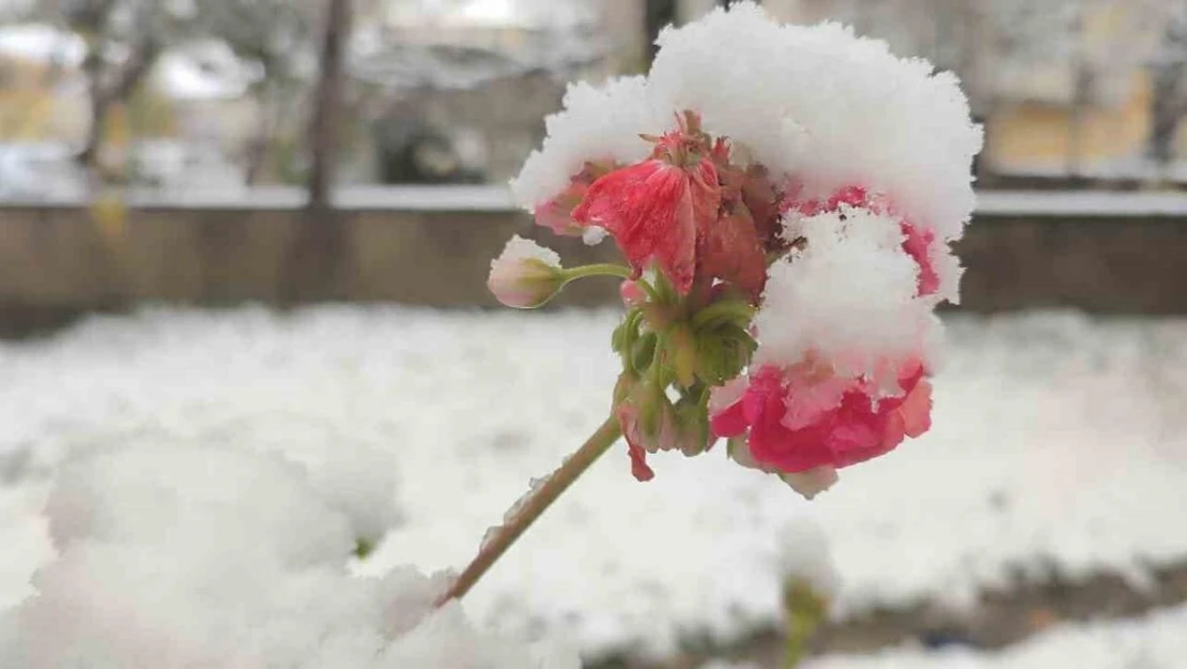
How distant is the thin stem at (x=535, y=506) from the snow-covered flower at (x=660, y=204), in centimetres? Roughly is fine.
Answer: I'd say 6 cm.
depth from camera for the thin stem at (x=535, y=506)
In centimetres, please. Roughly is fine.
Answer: The camera is 24 cm from the thin stem at (x=535, y=506).
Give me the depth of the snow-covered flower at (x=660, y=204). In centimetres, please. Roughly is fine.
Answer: Depth: 21 cm.
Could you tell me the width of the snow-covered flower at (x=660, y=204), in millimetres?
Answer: The snow-covered flower at (x=660, y=204): about 22 mm.
